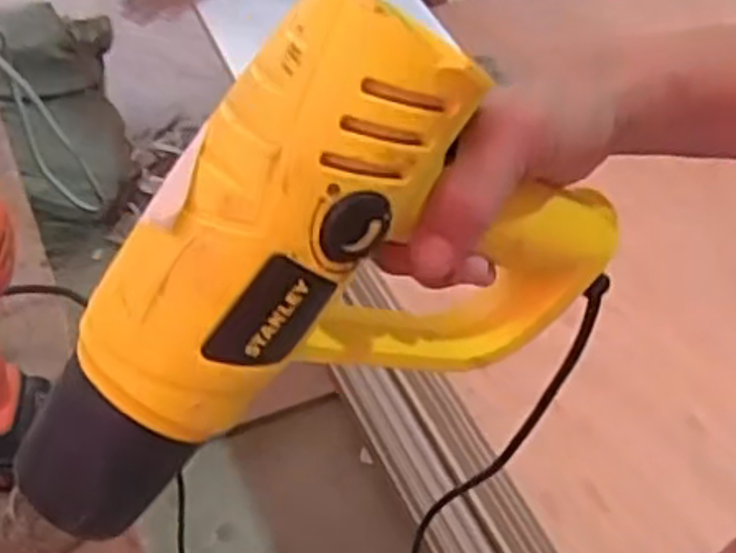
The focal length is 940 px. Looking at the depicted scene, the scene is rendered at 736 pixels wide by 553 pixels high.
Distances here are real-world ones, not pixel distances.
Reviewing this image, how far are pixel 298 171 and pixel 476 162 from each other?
73mm

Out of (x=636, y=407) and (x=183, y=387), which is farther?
(x=636, y=407)

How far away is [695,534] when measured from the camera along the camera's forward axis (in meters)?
0.964

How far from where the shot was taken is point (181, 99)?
88.27 inches

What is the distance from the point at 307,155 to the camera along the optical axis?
11.96 inches

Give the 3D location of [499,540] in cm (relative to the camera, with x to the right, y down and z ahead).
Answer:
(15.2, 31.0, 110.5)

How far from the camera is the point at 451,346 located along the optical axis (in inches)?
16.88

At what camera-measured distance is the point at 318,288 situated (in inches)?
12.76

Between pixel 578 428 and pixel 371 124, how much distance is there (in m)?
0.813

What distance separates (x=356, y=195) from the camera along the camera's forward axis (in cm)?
30.9

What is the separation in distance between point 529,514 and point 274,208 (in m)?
0.780

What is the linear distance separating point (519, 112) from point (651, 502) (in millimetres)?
743

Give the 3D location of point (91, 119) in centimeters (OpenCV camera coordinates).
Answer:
(-55.5, -31.6, 184.9)

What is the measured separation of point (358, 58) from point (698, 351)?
0.873 m

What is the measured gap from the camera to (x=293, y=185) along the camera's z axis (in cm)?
30.5

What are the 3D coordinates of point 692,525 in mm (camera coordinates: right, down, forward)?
(319, 251, 970)

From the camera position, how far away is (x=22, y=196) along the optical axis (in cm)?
77.5

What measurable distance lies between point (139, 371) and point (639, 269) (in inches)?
34.34

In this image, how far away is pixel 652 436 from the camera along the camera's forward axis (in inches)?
40.99
